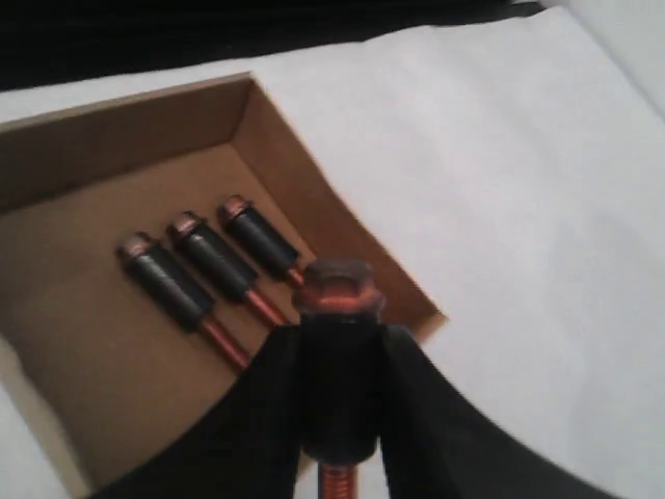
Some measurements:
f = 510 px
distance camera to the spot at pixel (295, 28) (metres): 0.349
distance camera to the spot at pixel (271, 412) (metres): 0.080
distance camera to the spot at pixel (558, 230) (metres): 0.381
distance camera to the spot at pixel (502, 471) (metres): 0.064
